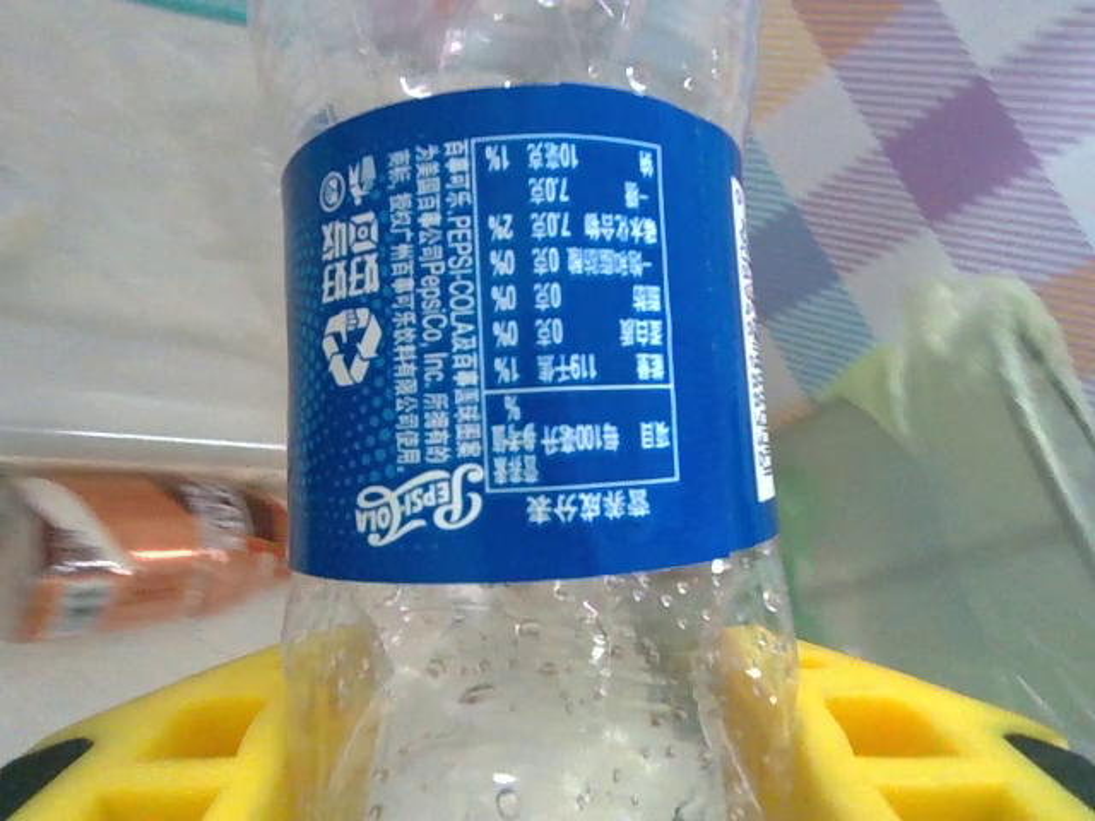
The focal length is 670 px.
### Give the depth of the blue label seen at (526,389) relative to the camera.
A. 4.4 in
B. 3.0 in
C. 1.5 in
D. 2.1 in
D

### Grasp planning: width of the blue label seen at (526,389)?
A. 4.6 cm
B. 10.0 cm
A

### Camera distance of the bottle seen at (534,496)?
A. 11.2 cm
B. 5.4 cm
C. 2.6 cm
B

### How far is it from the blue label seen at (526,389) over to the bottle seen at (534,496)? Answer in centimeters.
0.9 cm

